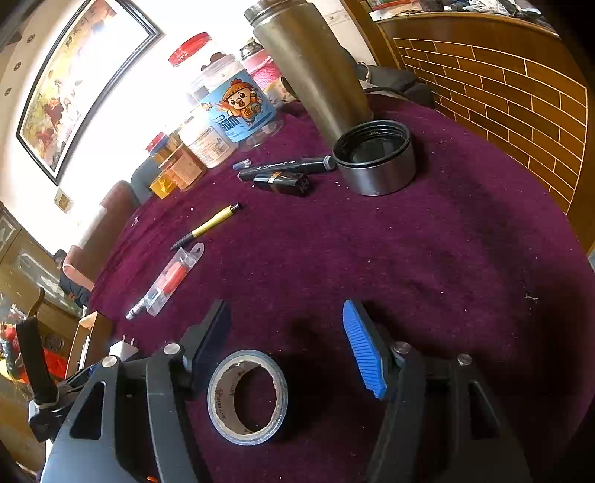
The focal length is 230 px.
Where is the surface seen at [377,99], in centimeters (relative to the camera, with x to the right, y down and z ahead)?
(10.5, -16.7, 21.0)

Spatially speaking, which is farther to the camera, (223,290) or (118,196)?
(118,196)

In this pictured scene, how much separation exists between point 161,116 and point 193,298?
173.9 cm

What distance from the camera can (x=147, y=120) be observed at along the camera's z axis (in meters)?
1.34

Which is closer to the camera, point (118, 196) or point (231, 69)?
point (231, 69)

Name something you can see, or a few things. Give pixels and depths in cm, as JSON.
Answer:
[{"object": "black tape roll", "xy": [247, 398], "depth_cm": 11.8}, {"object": "steel flask", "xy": [312, 71], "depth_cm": 15.9}]

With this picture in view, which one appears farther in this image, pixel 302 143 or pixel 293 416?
pixel 302 143

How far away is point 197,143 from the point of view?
0.38m

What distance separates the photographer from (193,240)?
0.924ft

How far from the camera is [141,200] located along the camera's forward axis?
59.56 inches

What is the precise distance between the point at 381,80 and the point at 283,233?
3.501 feet

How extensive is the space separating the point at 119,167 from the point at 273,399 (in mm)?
2184

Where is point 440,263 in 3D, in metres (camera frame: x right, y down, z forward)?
(0.086, 0.011, 0.106)

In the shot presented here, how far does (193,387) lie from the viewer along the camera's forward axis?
61 mm

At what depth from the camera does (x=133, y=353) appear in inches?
7.87

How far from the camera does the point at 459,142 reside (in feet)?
0.39

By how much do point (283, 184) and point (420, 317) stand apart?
0.536ft

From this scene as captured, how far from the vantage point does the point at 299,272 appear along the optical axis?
0.16 meters
